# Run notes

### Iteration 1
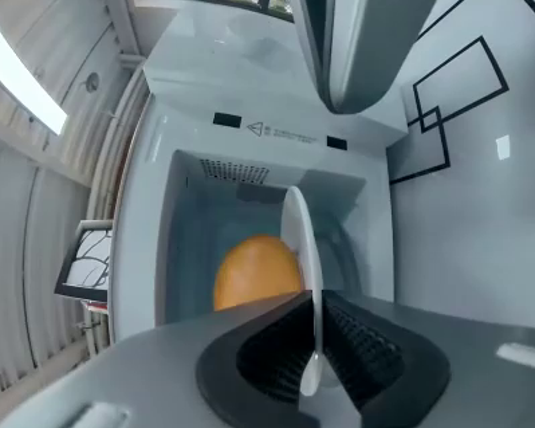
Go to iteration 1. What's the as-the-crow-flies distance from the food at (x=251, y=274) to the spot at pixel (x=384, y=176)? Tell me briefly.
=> Approximately 16.4 centimeters.
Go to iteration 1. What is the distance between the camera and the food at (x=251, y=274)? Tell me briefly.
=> Maybe 13.8 centimeters.

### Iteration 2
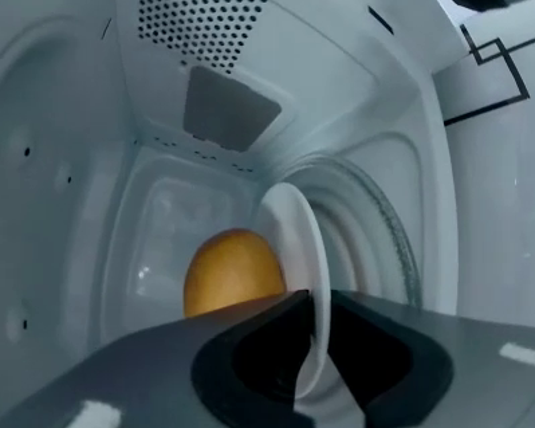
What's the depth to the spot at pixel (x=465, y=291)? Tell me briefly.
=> I'd estimate 8.7 centimeters.
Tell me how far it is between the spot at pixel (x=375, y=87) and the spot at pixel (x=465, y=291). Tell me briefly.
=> Just about 14.4 centimeters.
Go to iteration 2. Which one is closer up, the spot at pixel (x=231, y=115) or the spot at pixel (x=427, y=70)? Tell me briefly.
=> The spot at pixel (x=427, y=70) is closer to the camera.
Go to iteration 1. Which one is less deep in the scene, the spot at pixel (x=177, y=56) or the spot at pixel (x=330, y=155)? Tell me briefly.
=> The spot at pixel (x=177, y=56), I think.
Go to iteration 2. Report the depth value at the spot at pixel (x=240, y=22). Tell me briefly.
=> It's roughly 7.6 centimeters from the lens.
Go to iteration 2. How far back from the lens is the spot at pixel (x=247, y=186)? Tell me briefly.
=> About 29.5 centimeters.
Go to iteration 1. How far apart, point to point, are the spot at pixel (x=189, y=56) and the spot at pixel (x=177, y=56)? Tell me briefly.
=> 0.9 centimeters or so.
